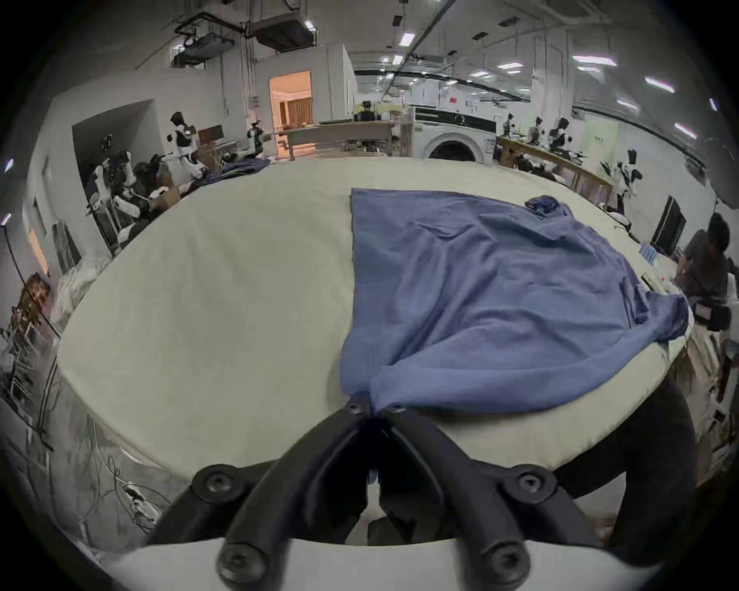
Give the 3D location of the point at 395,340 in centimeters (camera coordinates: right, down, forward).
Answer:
(2.1, 3.7, 18.2)

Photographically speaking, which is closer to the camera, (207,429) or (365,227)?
(207,429)

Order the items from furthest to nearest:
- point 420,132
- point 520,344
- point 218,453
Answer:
1. point 420,132
2. point 520,344
3. point 218,453

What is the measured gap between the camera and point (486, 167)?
31.12 inches

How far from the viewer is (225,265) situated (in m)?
0.26

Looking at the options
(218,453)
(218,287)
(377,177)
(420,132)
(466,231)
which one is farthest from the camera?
(420,132)

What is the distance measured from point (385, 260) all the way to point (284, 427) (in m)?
0.20

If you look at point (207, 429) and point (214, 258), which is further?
point (214, 258)

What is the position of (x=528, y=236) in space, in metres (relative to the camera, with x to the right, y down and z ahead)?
(0.258, -0.098, 0.289)

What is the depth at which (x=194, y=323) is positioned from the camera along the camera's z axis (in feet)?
0.63

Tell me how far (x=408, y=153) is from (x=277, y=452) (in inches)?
62.14

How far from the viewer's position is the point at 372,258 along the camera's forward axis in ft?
0.85

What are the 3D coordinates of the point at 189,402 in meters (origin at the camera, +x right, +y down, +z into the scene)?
(-0.158, 0.094, 0.134)

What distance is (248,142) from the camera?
2.50 m

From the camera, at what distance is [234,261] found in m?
0.27

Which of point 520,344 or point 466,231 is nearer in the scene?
point 520,344

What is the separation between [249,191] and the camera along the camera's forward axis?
509 millimetres

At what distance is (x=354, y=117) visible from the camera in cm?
204.0

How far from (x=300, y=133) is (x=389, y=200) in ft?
4.17

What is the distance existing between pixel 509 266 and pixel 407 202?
21.0 centimetres

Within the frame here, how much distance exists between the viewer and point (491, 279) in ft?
0.78

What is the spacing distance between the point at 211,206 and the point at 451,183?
65.8cm

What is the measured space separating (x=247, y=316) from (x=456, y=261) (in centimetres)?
24.4
